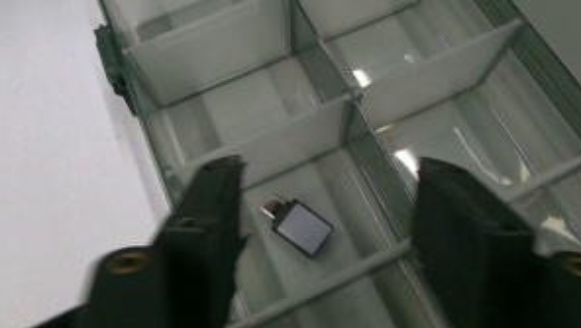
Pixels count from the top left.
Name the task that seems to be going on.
Picking or placing a small item in a divided box
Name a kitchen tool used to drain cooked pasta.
A colander
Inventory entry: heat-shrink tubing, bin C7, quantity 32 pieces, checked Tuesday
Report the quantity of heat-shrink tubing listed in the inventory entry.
The entry lists 32 pieces of heat-shrink tubing.
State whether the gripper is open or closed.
The gripper is open.
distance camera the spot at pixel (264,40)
around 6.7 inches
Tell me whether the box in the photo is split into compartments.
Yes, it is.
